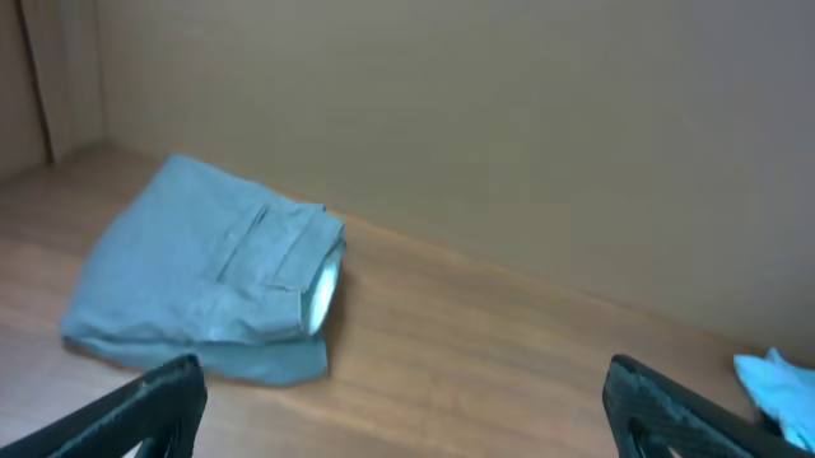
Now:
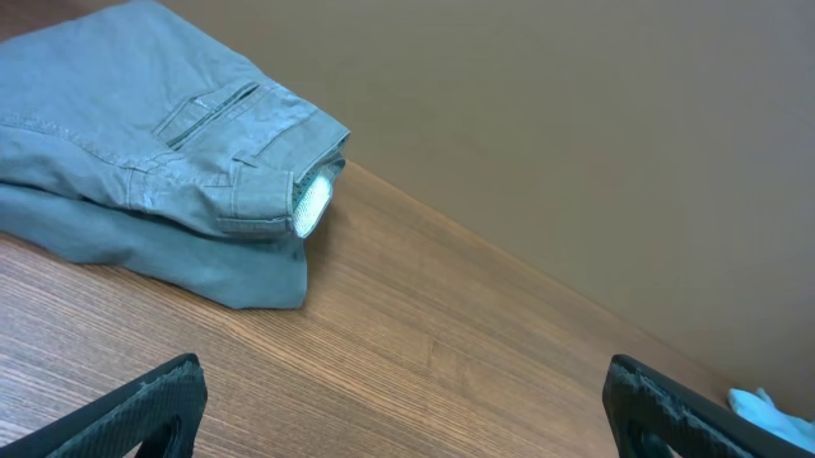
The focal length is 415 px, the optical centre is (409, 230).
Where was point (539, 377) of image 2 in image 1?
[527, 386]
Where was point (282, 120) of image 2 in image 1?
[290, 234]
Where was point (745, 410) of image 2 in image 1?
[747, 374]
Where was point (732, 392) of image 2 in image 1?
[736, 359]
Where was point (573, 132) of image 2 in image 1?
[539, 165]
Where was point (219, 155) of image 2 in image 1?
[250, 284]
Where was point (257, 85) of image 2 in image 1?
[268, 207]
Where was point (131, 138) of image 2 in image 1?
[193, 287]
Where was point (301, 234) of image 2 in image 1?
[314, 330]
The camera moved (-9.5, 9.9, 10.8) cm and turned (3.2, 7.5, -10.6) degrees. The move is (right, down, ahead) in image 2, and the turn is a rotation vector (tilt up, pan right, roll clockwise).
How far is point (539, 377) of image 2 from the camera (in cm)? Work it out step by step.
In image 1: (527, 386)
Lens distortion: small
With the camera's turn undone = (527, 386) rotated by (-3.2, -7.5, 10.6) degrees = (440, 423)
Parallax in x = 440 − 539 = -99 px
Pixels from centre = 440 − 409 = 31 px
Depth = (focal length × move right − pixels from centre × move ahead) ÷ parallax = (415 × (-9.5) − 31 × 10.8) ÷ (-99) = (-3942.5 − 334.8) ÷ (-99) = -4277.3 ÷ (-99) = 43.2 cm
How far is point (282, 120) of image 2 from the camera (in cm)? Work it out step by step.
In image 1: (290, 234)
Lens distortion: small
With the camera's turn undone = (290, 234) rotated by (-3.2, -7.5, 10.6) degrees = (228, 230)
Parallax in y = 230 − 120 = 110 px
Pixels from centre = 230 − 230 = 0 px
Depth = (focal length × move down − pixels from centre × move ahead) ÷ parallax = (415 × 9.9 − 0 × 10.8) ÷ 110 = (4108.5 − 0) ÷ 110 = 4108.5 ÷ 110 = 37.4 cm
